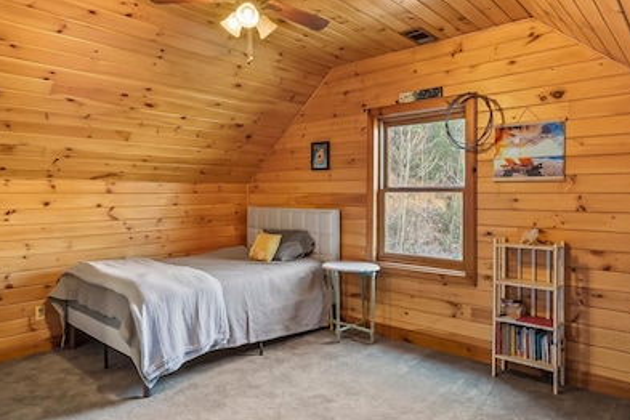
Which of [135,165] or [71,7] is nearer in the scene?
[71,7]

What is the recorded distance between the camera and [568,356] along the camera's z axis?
131 inches

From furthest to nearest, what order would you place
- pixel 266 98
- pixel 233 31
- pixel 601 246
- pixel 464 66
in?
pixel 266 98 → pixel 464 66 → pixel 601 246 → pixel 233 31

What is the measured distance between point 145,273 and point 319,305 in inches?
63.1

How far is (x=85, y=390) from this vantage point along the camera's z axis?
3.47 m

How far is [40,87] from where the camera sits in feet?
11.4

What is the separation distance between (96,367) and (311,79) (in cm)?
308

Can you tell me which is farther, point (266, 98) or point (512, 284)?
point (266, 98)

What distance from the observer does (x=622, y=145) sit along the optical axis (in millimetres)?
3032

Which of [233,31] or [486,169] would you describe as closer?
[233,31]

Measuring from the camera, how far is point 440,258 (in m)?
4.12

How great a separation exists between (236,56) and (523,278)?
2850 mm

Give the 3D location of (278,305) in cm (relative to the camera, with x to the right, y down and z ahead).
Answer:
(-30, 80, 420)

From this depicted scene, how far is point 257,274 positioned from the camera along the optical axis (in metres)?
4.10

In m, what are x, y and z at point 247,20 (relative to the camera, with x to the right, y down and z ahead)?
(-0.35, -1.00, 2.47)

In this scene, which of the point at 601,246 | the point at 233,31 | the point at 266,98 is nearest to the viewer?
the point at 233,31

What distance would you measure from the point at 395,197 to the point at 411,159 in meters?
0.39

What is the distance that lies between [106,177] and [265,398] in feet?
8.51

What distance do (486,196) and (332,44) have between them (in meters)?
1.79

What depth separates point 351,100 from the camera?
4586 millimetres

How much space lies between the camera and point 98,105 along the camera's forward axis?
385 centimetres

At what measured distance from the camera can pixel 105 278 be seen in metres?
3.73

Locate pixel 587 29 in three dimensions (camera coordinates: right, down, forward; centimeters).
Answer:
(157, -104, 260)
